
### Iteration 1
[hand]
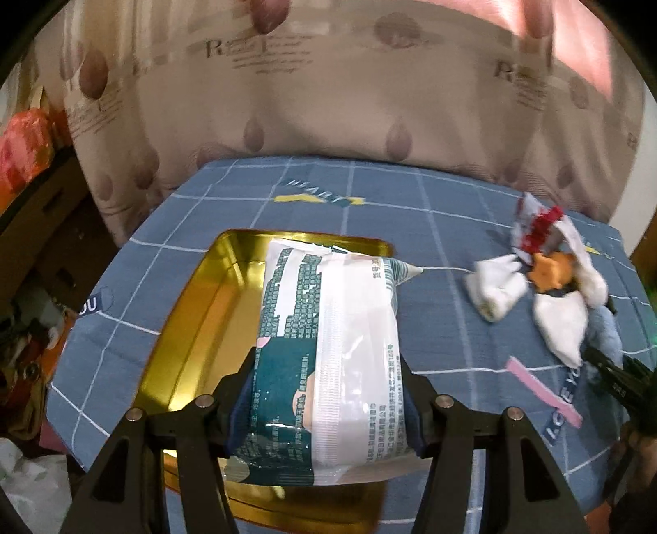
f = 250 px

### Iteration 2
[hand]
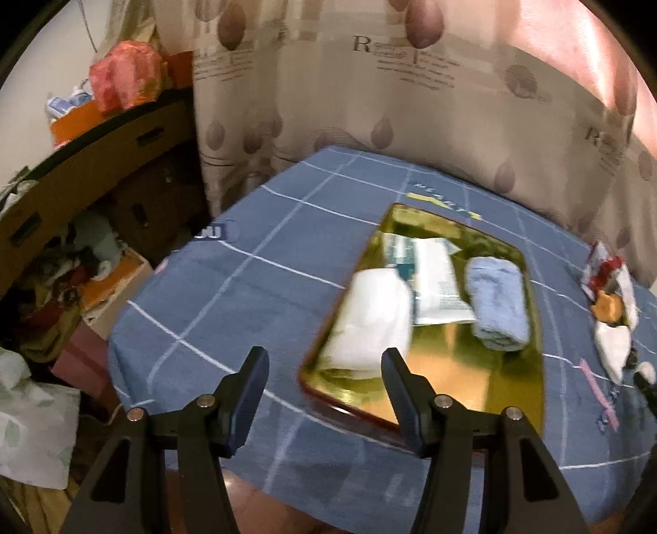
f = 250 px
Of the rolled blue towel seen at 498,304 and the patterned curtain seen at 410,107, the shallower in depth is the rolled blue towel.
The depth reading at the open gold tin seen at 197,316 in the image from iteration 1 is 21.5 cm.
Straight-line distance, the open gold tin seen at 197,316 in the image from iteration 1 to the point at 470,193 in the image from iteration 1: 47.8 cm.
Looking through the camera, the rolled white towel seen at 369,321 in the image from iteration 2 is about 16.9 cm away.
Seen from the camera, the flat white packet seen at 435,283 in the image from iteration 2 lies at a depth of 20.3 cm.
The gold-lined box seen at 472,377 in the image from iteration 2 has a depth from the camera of 18.2 cm.
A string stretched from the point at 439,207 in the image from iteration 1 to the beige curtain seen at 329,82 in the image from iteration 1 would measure 28.4 cm.
